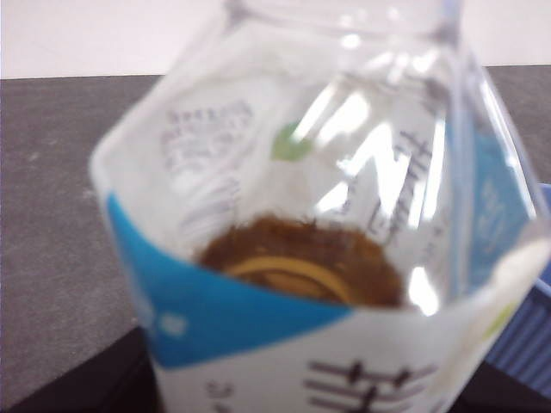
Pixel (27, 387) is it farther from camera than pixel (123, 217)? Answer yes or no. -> no
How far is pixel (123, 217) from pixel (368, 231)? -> 19.6 centimetres
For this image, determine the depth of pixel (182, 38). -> 51.3 centimetres
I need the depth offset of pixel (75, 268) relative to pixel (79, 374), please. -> 17.8 centimetres
